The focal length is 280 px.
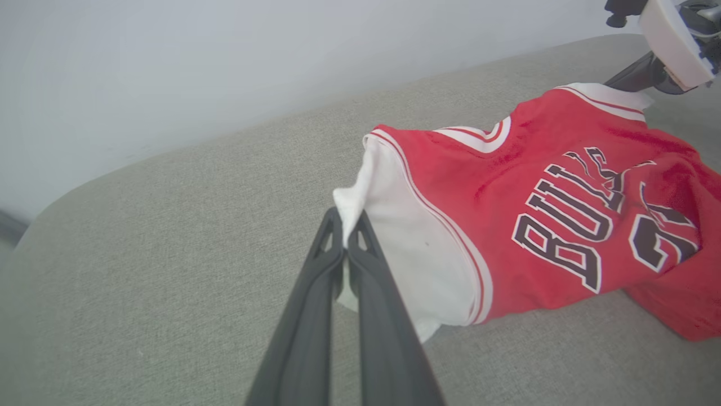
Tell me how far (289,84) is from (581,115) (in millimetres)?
459

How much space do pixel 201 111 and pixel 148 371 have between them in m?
0.445

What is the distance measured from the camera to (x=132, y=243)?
26.8cm

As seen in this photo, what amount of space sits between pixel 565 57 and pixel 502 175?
0.344m

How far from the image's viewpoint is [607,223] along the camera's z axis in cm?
19.6

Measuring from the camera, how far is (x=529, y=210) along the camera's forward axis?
22.1cm

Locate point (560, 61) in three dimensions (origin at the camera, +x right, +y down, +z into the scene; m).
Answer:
(0.316, -0.211, 0.422)

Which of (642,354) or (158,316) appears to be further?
(158,316)

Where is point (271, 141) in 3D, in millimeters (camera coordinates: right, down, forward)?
(-115, -69, 359)

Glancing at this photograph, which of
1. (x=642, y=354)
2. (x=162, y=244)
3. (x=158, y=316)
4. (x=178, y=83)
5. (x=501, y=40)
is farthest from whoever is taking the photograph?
(x=501, y=40)

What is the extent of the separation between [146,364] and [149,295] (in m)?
0.057

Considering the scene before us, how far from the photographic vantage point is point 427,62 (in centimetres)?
58.6

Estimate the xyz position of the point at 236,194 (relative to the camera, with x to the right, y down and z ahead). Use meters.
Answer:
(-0.132, -0.001, 0.293)

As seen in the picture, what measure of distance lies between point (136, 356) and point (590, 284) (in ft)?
1.078

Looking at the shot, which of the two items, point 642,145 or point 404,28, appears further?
point 404,28

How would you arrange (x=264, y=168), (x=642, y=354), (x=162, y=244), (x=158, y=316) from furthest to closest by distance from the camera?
(x=264, y=168)
(x=162, y=244)
(x=158, y=316)
(x=642, y=354)

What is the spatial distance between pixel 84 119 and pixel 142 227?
0.337 m

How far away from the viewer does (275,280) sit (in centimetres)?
22.5

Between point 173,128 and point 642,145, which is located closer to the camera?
point 642,145

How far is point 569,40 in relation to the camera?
671 millimetres

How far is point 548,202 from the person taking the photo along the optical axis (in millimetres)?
220

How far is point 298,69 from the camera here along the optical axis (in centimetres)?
50.9

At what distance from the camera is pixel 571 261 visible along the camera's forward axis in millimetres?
188
